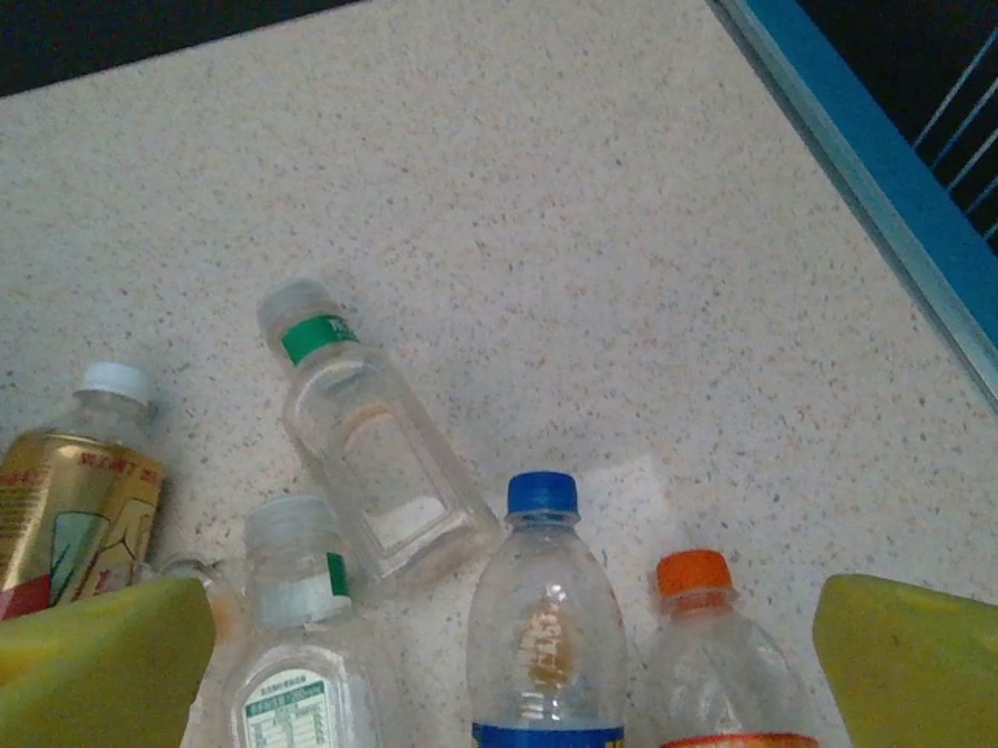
If this photo were printed on thin paper and held up to a light, would the orange-capped bottle at (697, 624) look to the right or left of the white-capped bottle at (297, 663) when seen from the front? -> right
Suppose the blue-capped bottle at (546, 616) got nudged directly away from the white-capped bottle at (297, 663). Would it move to the right or left in the image? -> right
Treating the image as a 2D array with row 0 at the bottom, is the white-capped bottle at (297, 663) in a higher-numbered row than the gold-label bottle at (70, 499)? -> no
Suppose the orange-capped bottle at (697, 624) were carried across to the other side of the gripper. Would the gripper then be to the left of it, as the camera sees it? -> no
In a swap of the gold-label bottle at (70, 499) and the blue-capped bottle at (546, 616), is the gold-label bottle at (70, 499)'s trip across the image toward the left or right? -> right
